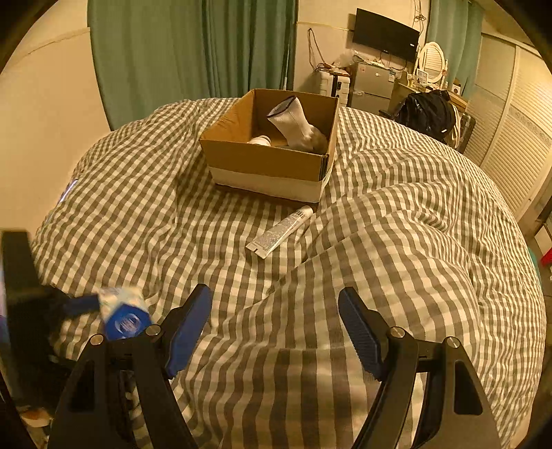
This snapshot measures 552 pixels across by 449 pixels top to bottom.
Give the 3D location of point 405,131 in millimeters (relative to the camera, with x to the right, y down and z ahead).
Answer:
(411, -311, 520)

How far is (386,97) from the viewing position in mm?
1539

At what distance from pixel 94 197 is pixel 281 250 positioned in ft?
0.94

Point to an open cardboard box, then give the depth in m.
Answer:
[269, 162], 0.270 m

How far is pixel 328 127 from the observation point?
0.41 m

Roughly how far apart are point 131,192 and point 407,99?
1.58 metres

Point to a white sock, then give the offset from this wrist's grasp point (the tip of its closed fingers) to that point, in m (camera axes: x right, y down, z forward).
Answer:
[293, 124], offset (0.031, -0.219, 0.202)

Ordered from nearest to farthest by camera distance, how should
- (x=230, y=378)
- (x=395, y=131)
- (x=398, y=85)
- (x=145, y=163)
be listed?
(x=230, y=378)
(x=145, y=163)
(x=395, y=131)
(x=398, y=85)

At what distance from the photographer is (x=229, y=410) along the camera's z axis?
10.5cm

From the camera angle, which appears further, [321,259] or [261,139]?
[261,139]

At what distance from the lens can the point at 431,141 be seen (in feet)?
1.68

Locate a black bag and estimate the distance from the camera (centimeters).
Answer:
(427,111), 94.3 centimeters

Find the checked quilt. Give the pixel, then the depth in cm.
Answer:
(380, 224), 21.2 cm

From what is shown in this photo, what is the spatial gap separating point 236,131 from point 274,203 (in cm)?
17.0

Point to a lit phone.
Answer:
[69, 188]

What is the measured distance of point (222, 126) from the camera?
1.052ft

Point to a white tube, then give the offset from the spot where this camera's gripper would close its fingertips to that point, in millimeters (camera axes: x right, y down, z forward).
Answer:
(279, 231), offset (6, -36, 160)

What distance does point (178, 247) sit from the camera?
10.95 inches

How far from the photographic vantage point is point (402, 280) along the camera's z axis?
0.15 meters

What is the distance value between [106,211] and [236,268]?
20.9cm

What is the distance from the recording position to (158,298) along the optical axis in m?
0.22

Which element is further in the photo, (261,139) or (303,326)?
(261,139)

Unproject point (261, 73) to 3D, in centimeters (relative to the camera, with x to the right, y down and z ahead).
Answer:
(-14.5, -175.1, 188.9)
